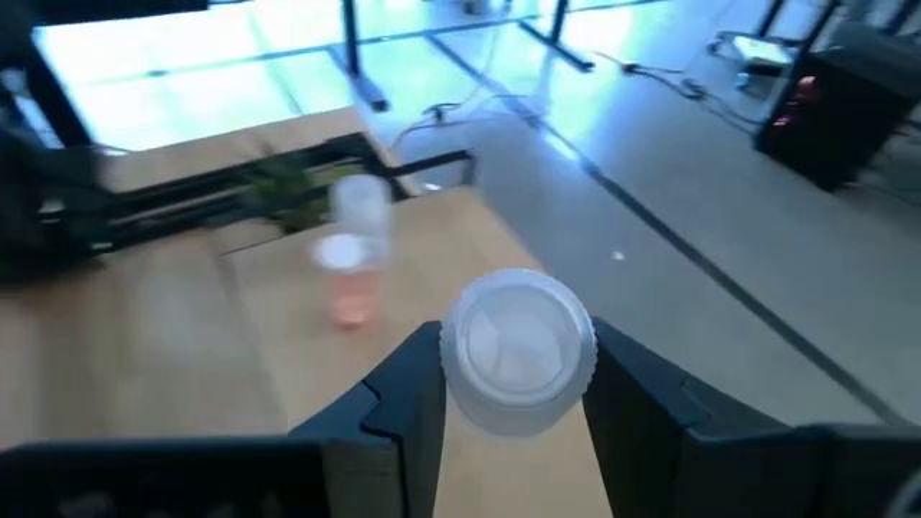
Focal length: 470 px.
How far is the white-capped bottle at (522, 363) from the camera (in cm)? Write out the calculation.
Actual span ≈ 3.3 cm
Endpoints: (499, 271), (539, 432)
Span in the image = sqrt((539 - 499)^2 + (432 - 271)^2) = 166 px
Distance = focal length * actual span / span in the image = 470 * 3.3 / 166 = 9.3 cm
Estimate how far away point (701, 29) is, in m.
3.356
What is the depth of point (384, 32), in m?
2.957
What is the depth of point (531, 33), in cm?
318.8
